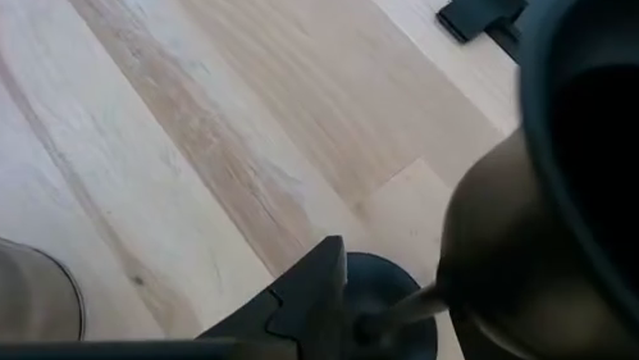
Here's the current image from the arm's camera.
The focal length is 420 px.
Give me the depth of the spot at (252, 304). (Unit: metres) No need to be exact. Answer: ~0.07 metres
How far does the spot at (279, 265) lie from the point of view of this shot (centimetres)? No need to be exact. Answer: ~18 centimetres
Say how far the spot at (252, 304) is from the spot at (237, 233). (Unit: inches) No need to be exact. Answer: ~5 inches
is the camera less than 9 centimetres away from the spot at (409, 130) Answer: No
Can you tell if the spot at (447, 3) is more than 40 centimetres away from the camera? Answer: No
